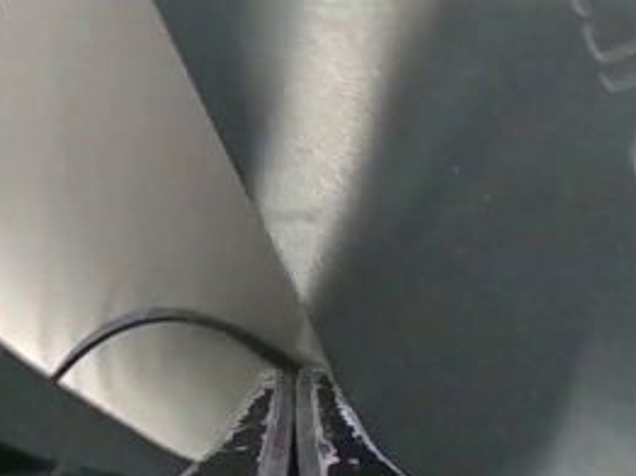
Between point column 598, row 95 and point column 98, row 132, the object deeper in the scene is point column 98, row 132.
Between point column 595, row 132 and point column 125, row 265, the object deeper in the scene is point column 125, row 265.
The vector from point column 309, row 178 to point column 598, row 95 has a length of 42 millimeters.
